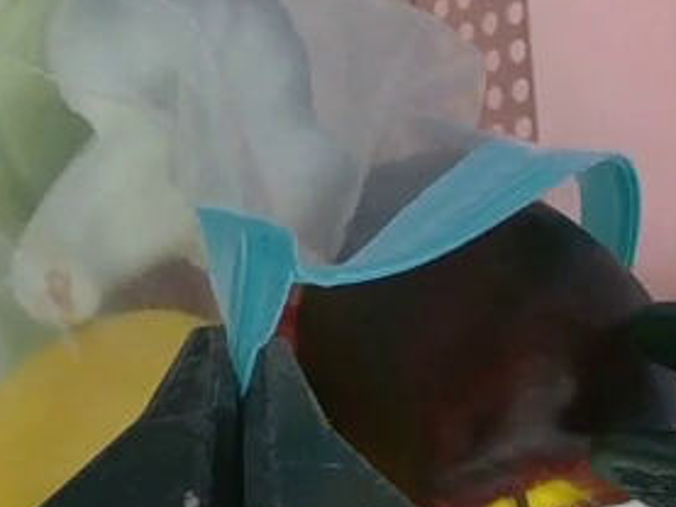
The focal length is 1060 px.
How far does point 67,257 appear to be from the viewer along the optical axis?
7.85 inches

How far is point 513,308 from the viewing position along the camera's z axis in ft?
0.62

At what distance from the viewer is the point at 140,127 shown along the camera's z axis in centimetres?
20.8

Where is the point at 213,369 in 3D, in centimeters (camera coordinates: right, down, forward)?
(-1.5, 1.4, 12.5)

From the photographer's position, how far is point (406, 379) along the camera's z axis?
0.19 m

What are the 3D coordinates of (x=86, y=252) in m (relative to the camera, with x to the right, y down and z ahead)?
(-0.049, 0.000, 0.199)

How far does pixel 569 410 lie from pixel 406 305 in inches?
1.30

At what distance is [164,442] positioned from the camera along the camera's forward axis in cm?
10.1

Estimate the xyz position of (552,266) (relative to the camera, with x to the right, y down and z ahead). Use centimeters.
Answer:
(3.8, 0.2, 19.4)

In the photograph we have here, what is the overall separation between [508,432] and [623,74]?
1.278ft

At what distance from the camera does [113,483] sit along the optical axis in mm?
90

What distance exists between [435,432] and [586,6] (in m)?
0.39

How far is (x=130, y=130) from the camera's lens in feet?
0.68

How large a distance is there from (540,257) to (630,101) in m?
0.37

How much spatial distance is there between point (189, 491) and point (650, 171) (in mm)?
485

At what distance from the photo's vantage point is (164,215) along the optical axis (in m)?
0.20

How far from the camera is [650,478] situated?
6.76 inches
